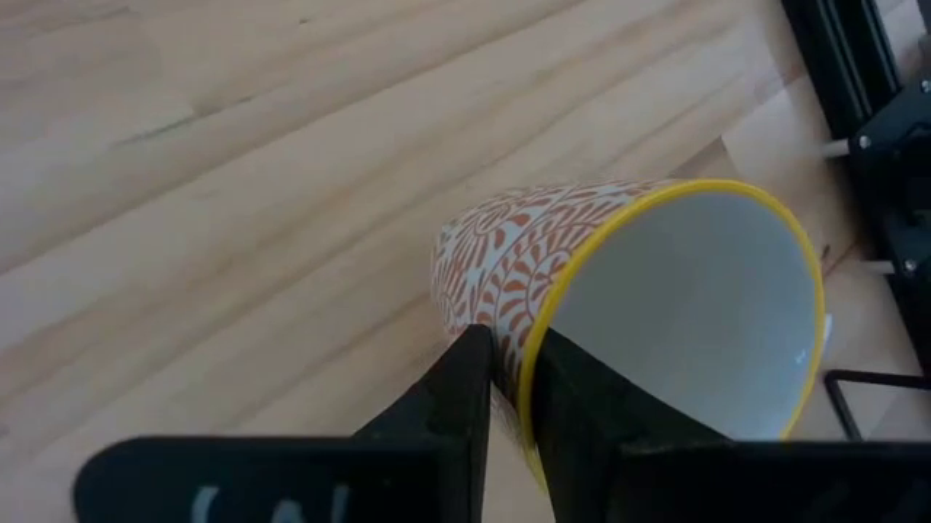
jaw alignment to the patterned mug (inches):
2 to the right / 0 up
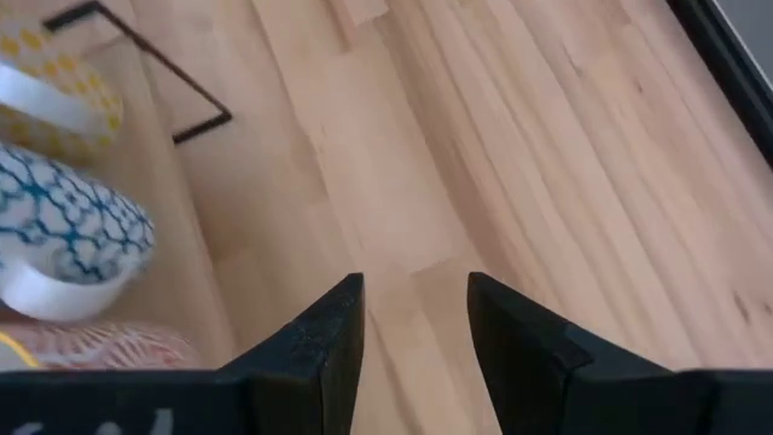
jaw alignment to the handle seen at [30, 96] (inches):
7 to the left / 2 up
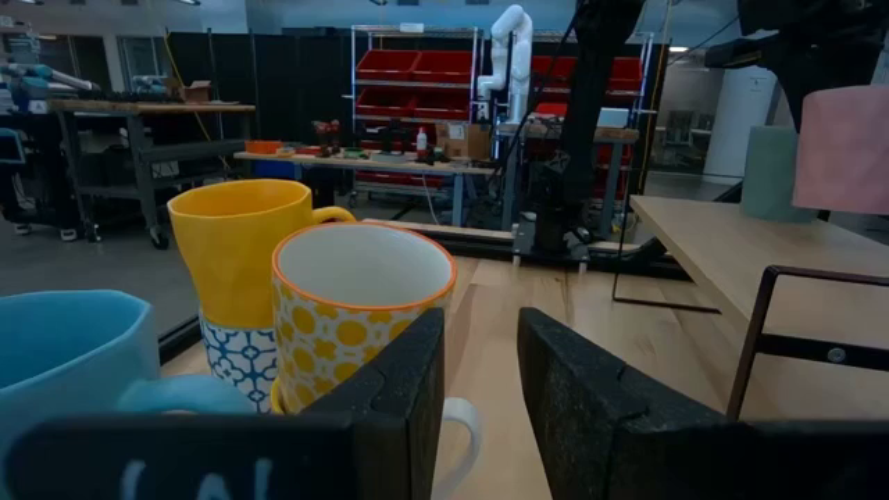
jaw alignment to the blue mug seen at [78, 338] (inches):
5 to the left / 1 down
